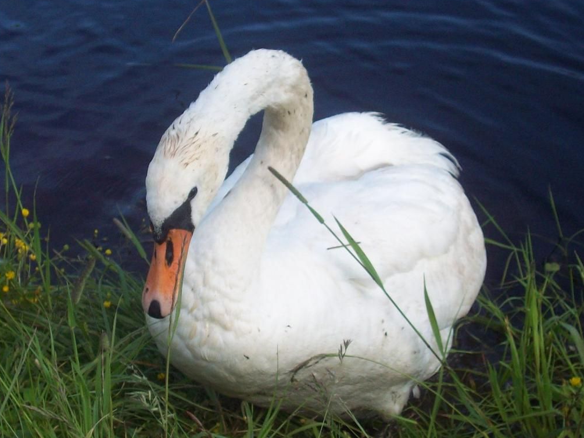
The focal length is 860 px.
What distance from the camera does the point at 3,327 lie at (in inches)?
134

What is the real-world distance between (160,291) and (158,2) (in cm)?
514

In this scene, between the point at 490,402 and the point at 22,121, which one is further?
the point at 22,121

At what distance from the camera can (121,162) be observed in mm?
5784

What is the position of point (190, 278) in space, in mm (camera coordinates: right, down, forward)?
(-345, 201, 2900)

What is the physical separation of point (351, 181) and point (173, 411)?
146 cm

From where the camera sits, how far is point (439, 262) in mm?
3748

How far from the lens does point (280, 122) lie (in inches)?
126

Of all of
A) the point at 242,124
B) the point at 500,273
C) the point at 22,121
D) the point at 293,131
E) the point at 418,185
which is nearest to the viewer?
the point at 242,124

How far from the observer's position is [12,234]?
3.90 meters

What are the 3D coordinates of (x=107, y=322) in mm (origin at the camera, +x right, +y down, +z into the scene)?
(-761, 424, 3525)

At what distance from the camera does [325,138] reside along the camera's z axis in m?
4.37

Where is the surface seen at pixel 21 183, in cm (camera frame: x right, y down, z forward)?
(-179, -24, 563)

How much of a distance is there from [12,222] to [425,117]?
324cm

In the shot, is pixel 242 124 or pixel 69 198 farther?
pixel 69 198

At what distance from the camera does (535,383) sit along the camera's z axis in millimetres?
3340

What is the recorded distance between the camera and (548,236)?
509cm

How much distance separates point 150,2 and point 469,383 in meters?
4.66

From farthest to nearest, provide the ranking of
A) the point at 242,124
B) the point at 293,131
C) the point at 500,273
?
1. the point at 500,273
2. the point at 293,131
3. the point at 242,124

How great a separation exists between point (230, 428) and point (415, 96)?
11.7 ft

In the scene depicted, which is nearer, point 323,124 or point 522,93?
point 323,124

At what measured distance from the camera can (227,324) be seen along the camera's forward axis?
9.46 ft

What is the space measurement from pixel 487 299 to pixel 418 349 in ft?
2.60
